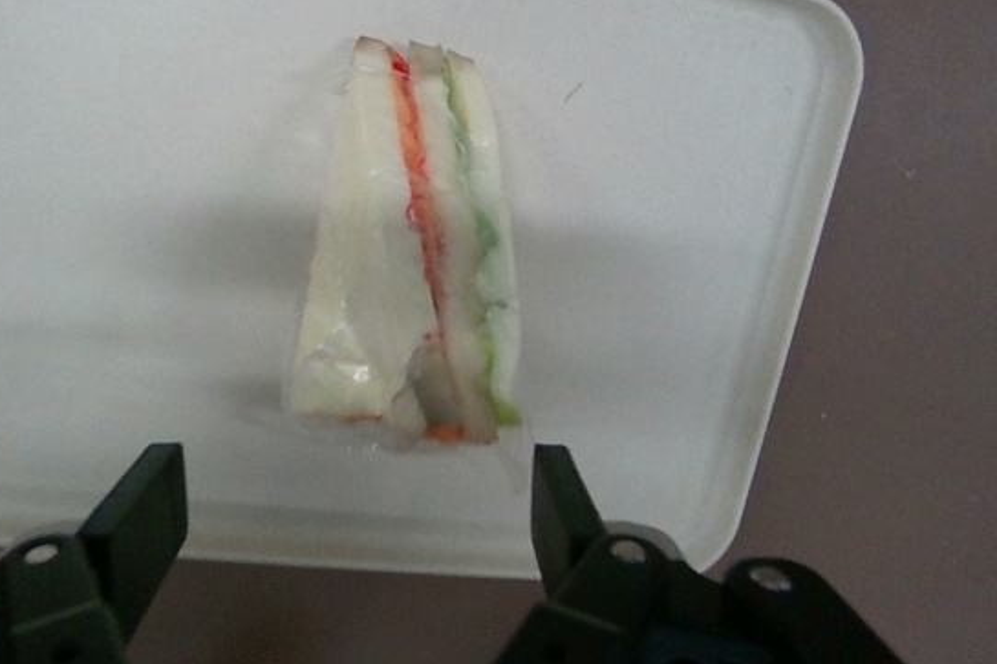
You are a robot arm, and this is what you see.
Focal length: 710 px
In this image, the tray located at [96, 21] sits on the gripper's left.
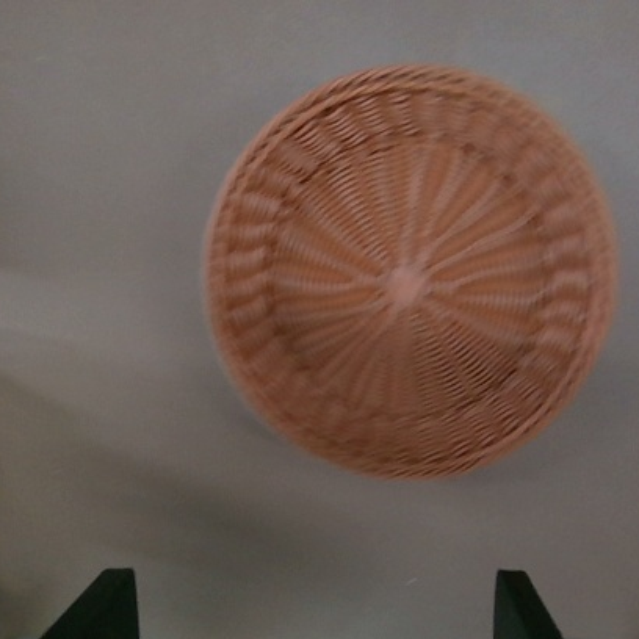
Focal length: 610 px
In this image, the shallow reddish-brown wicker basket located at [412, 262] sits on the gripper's right.
